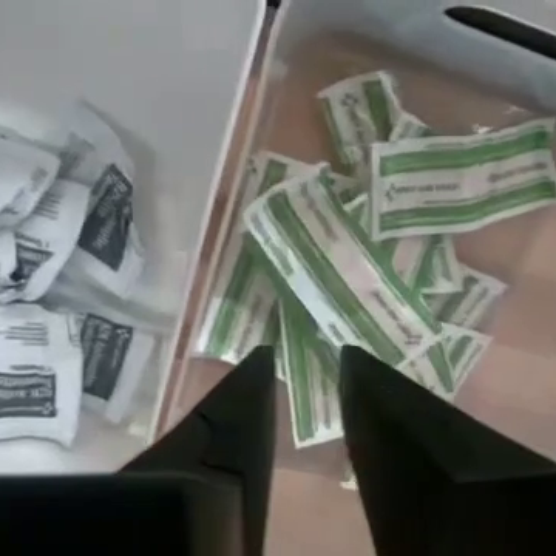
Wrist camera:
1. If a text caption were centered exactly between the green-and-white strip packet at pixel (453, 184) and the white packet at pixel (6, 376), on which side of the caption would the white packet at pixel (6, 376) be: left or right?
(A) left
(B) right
(A) left
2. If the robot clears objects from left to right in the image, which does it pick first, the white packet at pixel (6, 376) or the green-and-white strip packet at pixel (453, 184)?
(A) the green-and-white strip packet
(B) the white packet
(B) the white packet
